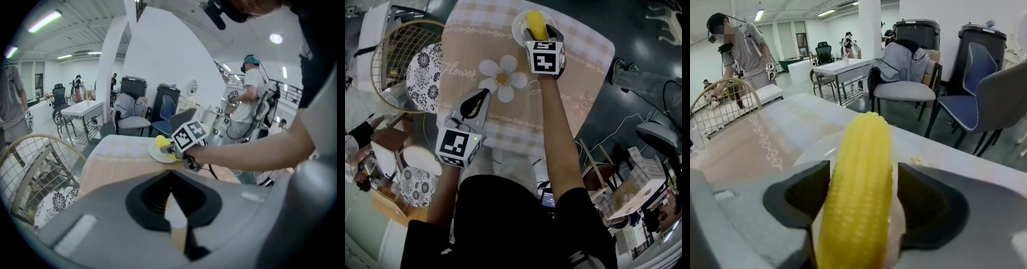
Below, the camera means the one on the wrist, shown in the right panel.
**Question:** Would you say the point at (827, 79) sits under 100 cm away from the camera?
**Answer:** nope

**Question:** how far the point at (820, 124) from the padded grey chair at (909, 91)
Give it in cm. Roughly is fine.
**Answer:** approximately 71 cm

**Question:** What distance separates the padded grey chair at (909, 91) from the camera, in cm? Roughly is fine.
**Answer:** approximately 72 cm

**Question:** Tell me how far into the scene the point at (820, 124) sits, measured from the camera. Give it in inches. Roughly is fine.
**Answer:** approximately 8 in

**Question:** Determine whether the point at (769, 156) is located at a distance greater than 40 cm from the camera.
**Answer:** nope

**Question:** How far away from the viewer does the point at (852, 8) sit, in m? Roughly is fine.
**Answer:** approximately 2.99 m

